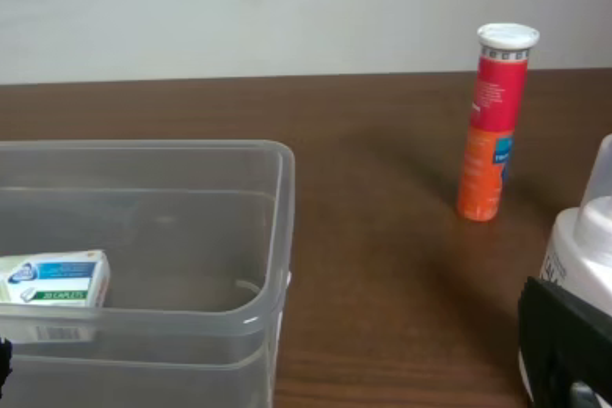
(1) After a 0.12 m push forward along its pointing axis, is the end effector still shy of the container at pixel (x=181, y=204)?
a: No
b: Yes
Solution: b
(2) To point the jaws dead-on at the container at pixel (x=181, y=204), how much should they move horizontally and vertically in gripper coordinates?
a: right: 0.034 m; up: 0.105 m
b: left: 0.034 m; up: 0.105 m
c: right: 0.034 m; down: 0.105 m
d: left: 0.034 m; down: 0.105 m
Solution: d
